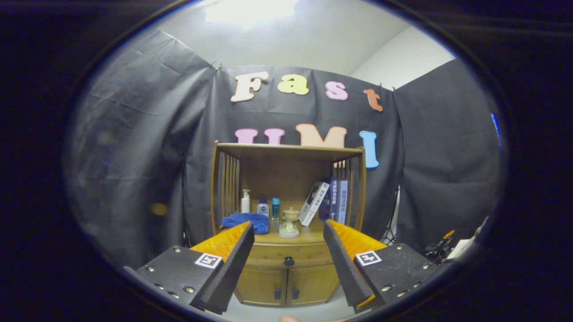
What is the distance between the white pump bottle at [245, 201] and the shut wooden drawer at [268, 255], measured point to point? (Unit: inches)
about 14.4 inches
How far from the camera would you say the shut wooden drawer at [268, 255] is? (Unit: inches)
about 16.7 inches
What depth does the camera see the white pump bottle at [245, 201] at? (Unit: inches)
about 28.2 inches
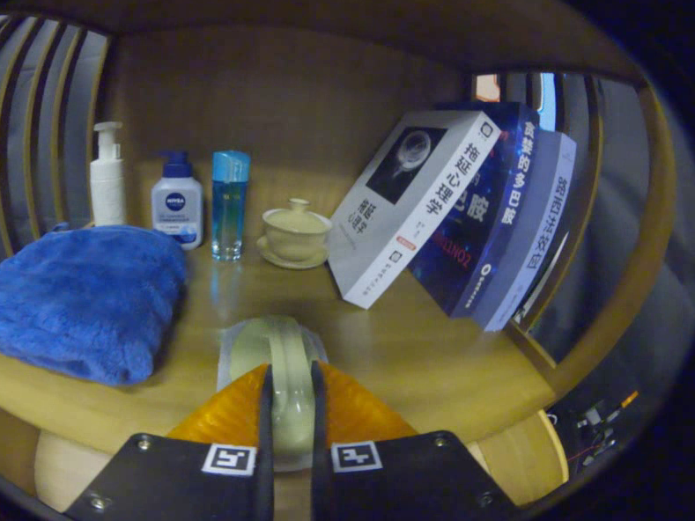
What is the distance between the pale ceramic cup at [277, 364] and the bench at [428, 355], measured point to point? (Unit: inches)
about 6.3 inches
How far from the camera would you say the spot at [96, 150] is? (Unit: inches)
about 9.7 inches
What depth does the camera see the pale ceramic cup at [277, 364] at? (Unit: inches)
about 5.1 inches
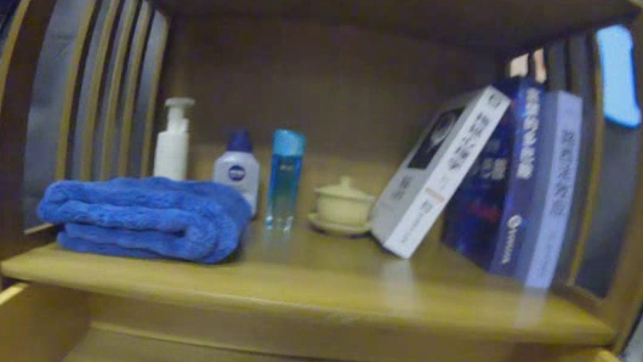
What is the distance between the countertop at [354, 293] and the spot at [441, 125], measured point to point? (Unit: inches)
about 13.4 inches
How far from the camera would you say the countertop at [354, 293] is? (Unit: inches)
about 11.3 inches
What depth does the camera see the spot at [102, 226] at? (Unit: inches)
about 11.5 inches
